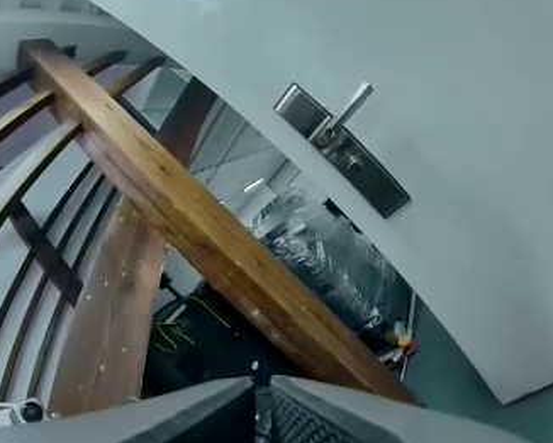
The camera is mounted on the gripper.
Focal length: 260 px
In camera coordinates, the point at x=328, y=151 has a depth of 21.1 inches.
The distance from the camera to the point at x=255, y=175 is 177.4 inches.
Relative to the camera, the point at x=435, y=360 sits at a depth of 39.9 inches.
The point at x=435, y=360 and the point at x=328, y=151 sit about 44.5 inches from each other.
